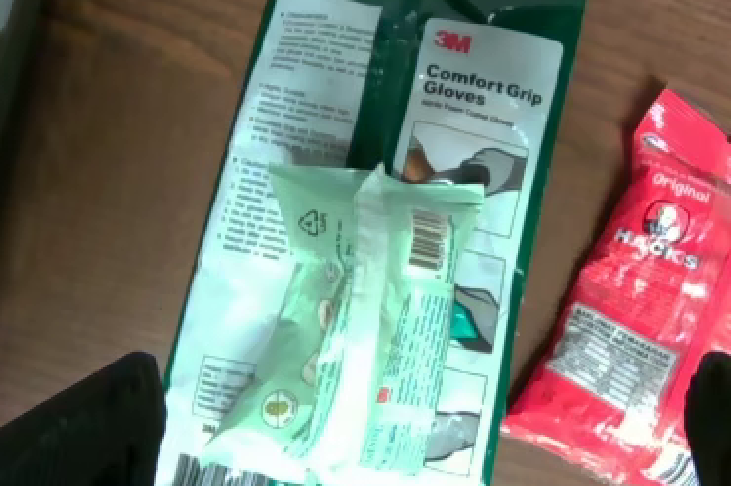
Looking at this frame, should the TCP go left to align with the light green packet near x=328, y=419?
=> yes
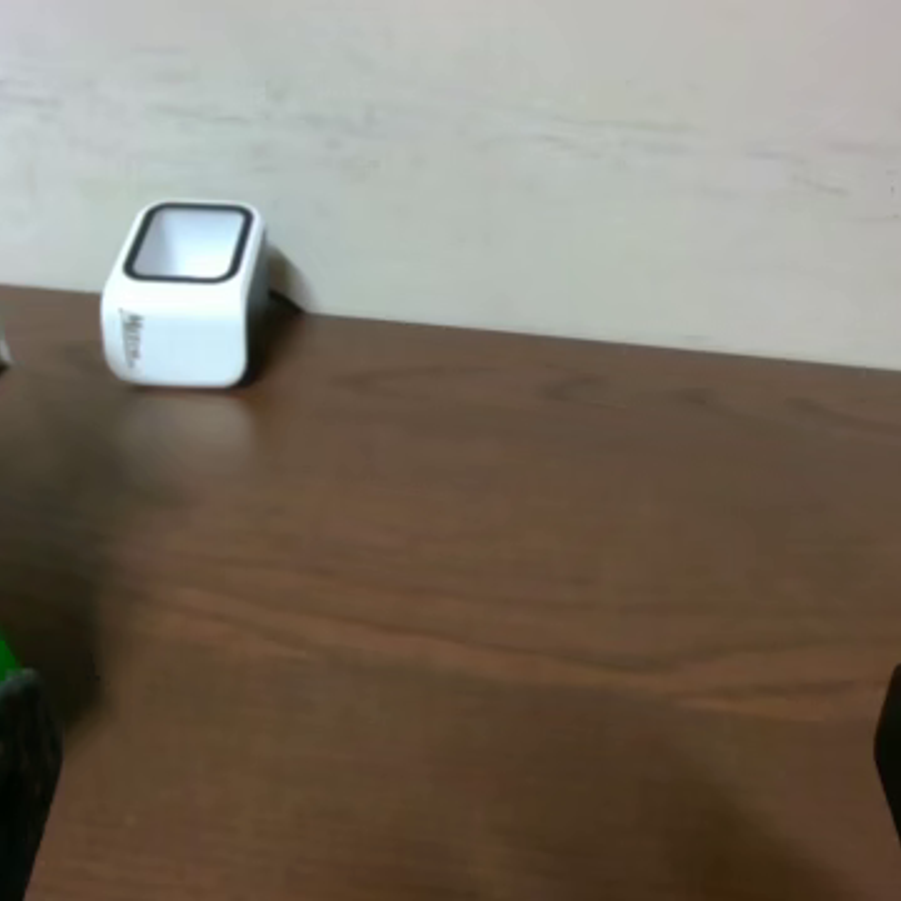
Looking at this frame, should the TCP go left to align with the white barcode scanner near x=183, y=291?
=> yes
